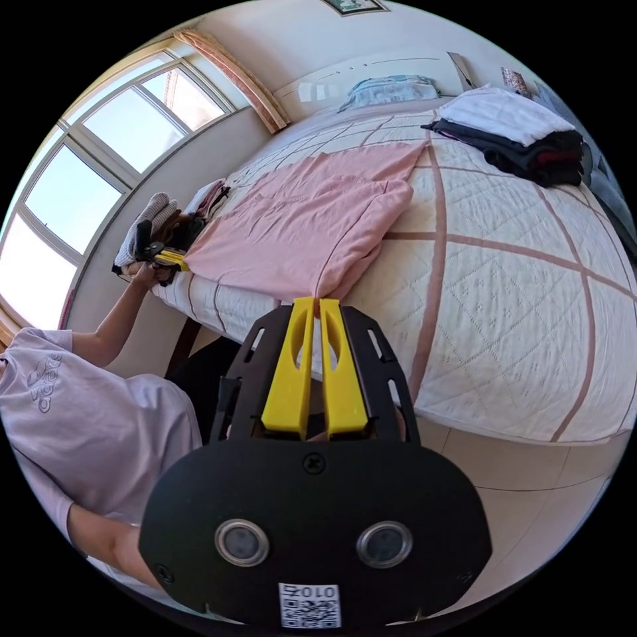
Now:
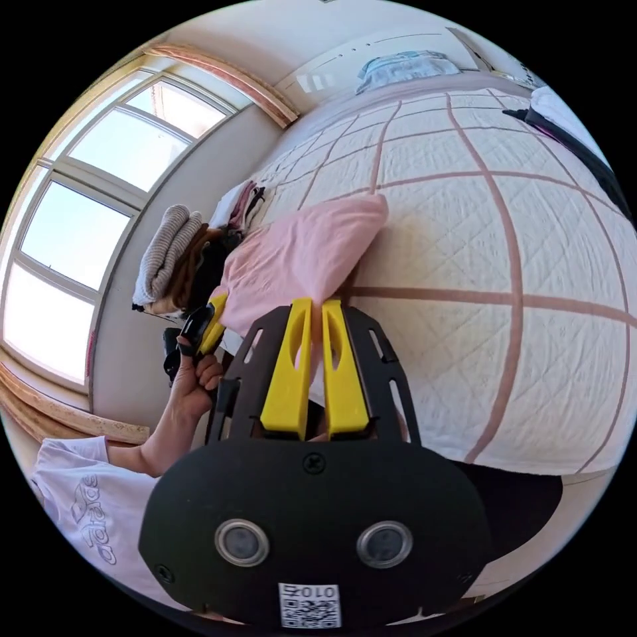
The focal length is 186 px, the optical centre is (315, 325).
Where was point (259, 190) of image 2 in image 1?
[225, 189]
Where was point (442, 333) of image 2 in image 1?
[263, 263]
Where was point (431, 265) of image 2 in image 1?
[274, 232]
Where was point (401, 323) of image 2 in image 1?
[249, 262]
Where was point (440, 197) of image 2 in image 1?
[302, 195]
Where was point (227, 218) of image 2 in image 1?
[196, 208]
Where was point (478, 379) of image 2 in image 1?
[271, 282]
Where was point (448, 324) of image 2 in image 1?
[267, 259]
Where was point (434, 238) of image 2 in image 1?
[283, 218]
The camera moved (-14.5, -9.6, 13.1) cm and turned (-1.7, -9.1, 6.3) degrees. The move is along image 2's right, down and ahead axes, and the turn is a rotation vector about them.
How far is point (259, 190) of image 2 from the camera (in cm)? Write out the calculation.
In image 1: (225, 189)
Lens distortion: too large to triangulate
Depth ~ 48.4 cm
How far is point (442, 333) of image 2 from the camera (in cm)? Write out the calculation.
In image 1: (263, 263)
Lens distortion: too large to triangulate
Depth ~ 12.9 cm
